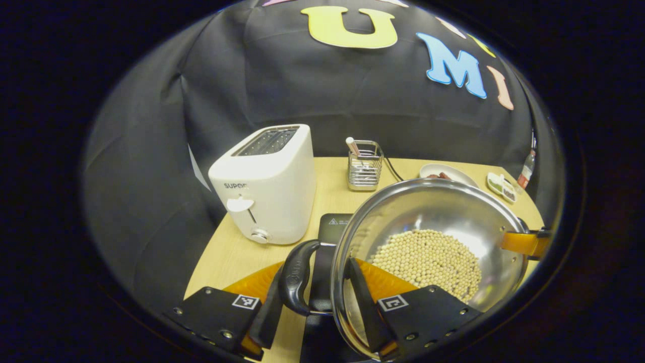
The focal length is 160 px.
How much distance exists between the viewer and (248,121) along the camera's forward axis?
48.1 cm

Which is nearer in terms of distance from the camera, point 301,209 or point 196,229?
point 301,209

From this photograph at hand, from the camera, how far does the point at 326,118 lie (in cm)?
48.7

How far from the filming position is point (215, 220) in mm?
581

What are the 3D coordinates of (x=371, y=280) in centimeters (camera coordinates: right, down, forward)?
(3.5, 7.7, 9.2)

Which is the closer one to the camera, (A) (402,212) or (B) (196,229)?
(A) (402,212)

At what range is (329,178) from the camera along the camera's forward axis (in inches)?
17.51

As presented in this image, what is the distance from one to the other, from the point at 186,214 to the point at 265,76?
62.1 cm

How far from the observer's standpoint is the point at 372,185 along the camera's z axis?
1.253ft

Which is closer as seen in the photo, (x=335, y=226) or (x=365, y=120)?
(x=335, y=226)

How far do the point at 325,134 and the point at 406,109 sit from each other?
1.014 ft

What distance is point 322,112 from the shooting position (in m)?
0.473

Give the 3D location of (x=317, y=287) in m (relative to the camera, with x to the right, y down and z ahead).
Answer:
(-0.006, 0.142, 0.158)

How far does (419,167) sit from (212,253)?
0.640 meters

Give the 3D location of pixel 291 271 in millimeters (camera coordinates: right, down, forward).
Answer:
(-23, 75, 104)

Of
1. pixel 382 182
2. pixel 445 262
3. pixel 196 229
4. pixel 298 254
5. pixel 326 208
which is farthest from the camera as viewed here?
pixel 196 229

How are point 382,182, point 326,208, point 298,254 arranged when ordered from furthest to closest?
point 382,182 → point 326,208 → point 298,254

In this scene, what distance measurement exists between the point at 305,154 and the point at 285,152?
0.229ft

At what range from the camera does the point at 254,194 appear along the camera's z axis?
0.600 ft

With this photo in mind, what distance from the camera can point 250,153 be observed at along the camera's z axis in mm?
227

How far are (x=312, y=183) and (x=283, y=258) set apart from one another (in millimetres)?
185

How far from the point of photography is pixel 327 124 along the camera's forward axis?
500mm

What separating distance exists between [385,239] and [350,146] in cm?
19.6
